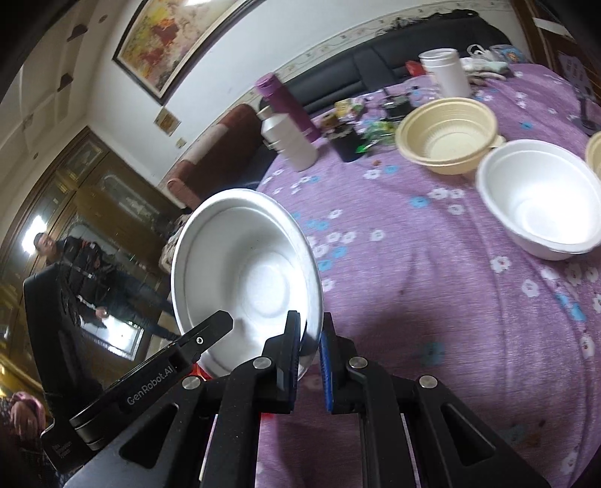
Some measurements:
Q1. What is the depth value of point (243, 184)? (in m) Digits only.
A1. 1.391

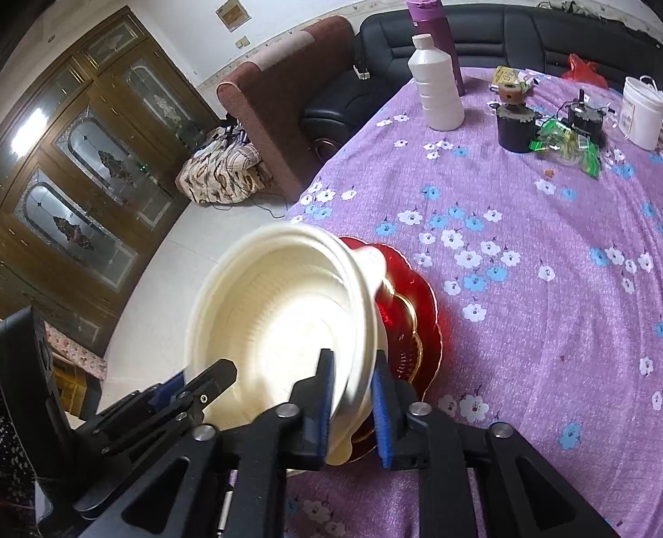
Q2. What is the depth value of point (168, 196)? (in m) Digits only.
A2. 2.625

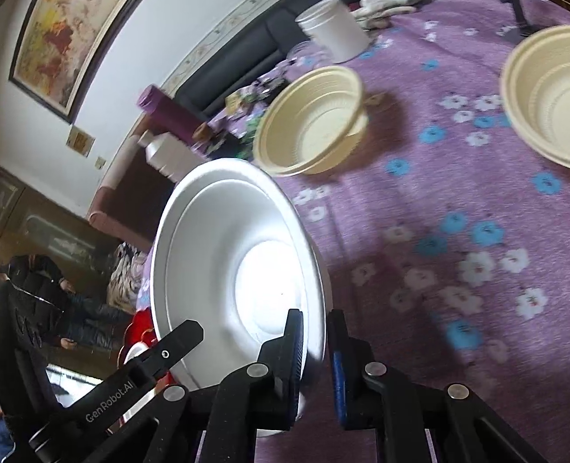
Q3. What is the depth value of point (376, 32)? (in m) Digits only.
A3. 0.369

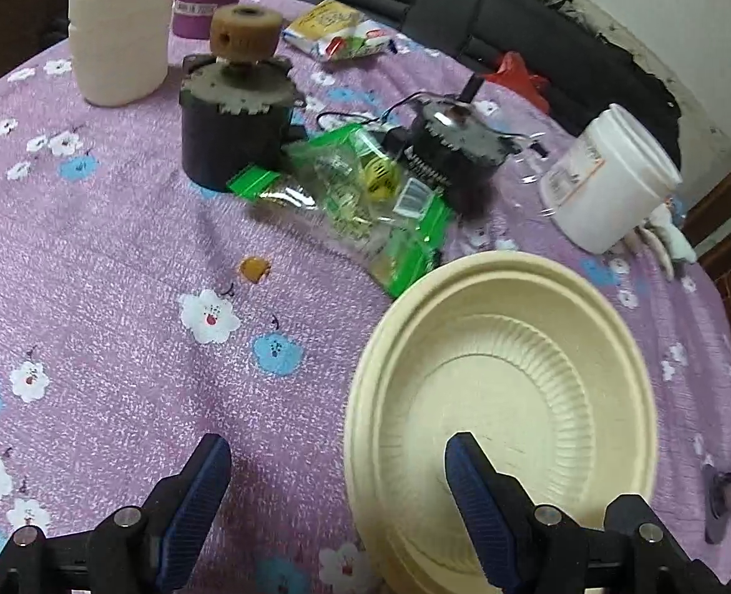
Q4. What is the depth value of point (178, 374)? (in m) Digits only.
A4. 0.137

